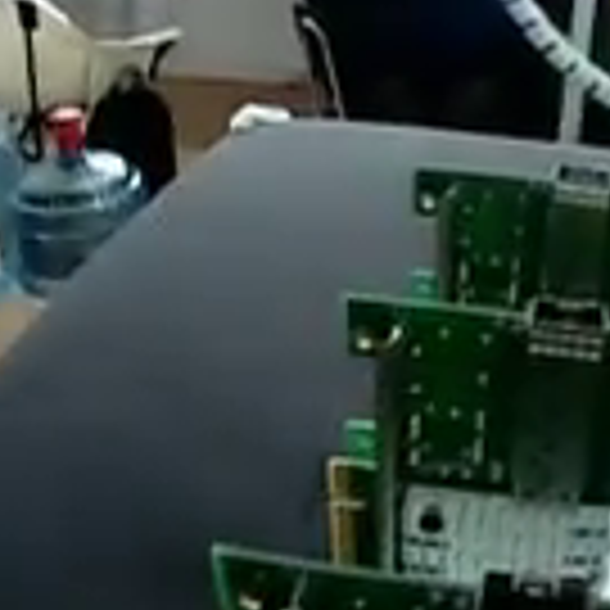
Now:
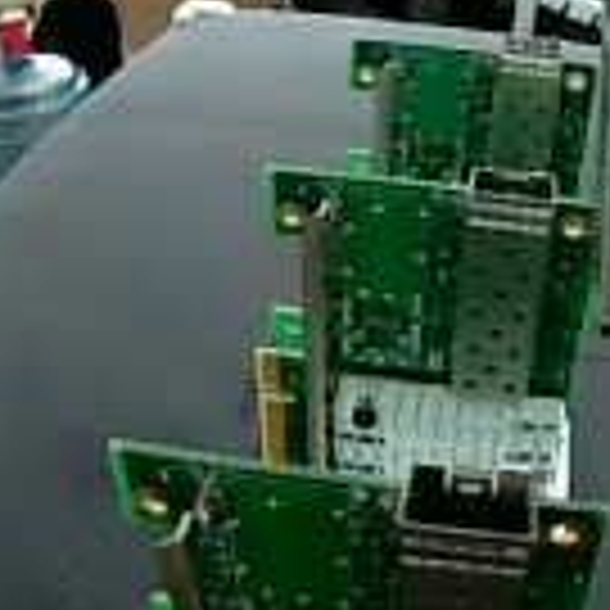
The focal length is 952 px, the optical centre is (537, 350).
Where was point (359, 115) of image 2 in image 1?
[420, 233]
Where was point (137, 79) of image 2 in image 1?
[197, 187]
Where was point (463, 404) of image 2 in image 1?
[521, 511]
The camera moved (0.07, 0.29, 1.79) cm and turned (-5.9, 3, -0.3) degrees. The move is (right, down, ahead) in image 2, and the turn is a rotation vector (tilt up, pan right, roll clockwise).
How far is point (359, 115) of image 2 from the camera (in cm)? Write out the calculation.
Match in image 1: (420, 233)
Lens distortion: too large to triangulate
Depth ≈ 54.8 cm
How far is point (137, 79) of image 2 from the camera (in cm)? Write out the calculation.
Match in image 1: (197, 187)
Lens distortion: too large to triangulate
Depth ≈ 56.2 cm
